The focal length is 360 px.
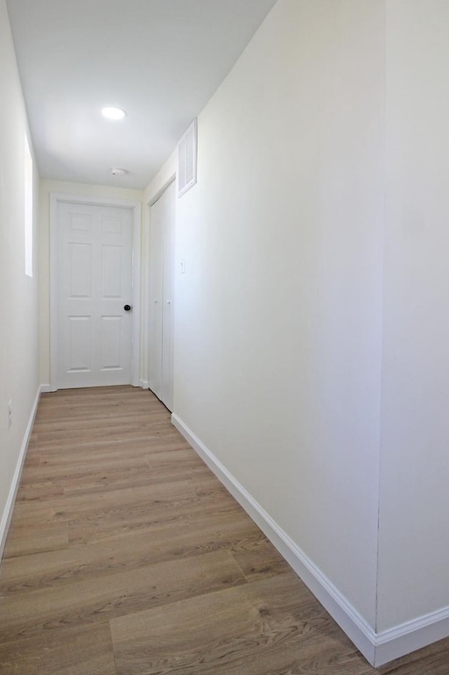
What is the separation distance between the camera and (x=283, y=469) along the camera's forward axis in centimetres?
166

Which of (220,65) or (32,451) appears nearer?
(220,65)

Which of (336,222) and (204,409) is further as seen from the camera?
(204,409)

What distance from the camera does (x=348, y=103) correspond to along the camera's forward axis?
118 centimetres

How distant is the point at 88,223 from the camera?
4.30 metres

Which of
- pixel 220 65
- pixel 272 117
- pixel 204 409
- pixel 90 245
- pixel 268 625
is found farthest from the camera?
pixel 90 245

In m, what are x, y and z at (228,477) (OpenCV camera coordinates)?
(0.02, 0.81, 2.20)

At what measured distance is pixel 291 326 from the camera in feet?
5.10

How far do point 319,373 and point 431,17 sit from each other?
47.2 inches

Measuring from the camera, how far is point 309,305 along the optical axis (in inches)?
56.5

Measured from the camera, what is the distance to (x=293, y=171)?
149 centimetres

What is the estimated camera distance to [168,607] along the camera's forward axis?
1392 millimetres

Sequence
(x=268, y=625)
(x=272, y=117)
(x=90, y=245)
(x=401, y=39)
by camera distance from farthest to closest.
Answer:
1. (x=90, y=245)
2. (x=272, y=117)
3. (x=268, y=625)
4. (x=401, y=39)

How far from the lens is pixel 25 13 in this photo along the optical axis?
1608mm

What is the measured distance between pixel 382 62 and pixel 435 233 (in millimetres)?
536

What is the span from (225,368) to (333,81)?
1.53 metres

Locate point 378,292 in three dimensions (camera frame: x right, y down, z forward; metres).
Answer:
(0.47, -0.14, 1.11)

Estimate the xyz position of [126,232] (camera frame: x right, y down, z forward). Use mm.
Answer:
(-1250, -1343, 4487)

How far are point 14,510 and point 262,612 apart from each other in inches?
53.0

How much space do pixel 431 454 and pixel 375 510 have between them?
0.26 meters

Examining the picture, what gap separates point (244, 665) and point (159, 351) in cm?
300

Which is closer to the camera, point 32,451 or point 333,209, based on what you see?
point 333,209

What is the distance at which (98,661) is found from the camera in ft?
3.86
